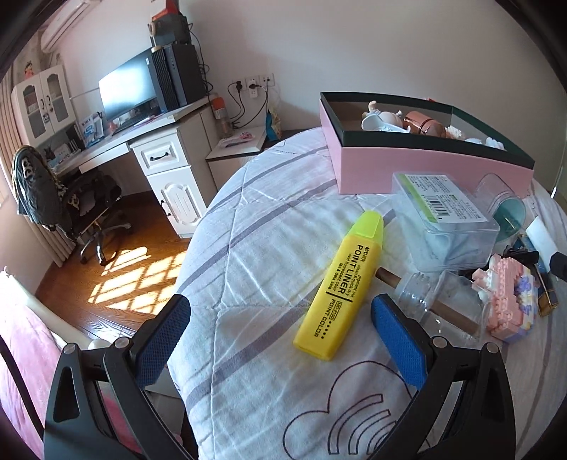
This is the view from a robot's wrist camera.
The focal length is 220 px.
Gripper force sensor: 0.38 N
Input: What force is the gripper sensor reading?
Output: 0.38 N
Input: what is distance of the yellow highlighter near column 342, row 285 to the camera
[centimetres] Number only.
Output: 11
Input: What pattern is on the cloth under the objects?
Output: The cloth is pale with grey stripes and a dark line drawing on it.
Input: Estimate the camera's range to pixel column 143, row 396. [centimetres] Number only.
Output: 4
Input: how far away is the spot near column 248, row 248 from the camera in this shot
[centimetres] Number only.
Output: 15
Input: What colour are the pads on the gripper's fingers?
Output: Blue
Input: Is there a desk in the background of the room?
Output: Yes, there is a white desk in the background.
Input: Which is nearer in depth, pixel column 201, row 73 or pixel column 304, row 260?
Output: pixel column 304, row 260
